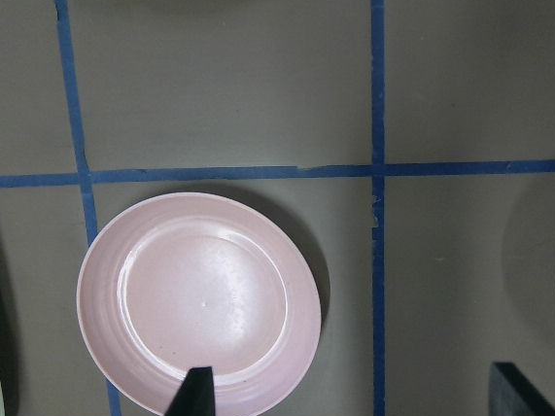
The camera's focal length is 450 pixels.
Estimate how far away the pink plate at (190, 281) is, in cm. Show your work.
Actual size ≈ 20.4 cm
Edges: (78, 288), (320, 324)
Size in pixels = sqrt((320 - 78)^2 + (324 - 288)^2) = 245 px
Depth = focal length * actual size / size in pixels = 450 * 20.4 / 245 = 37.5 cm
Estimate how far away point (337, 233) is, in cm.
37.6
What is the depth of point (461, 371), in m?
0.39
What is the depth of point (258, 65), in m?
0.35
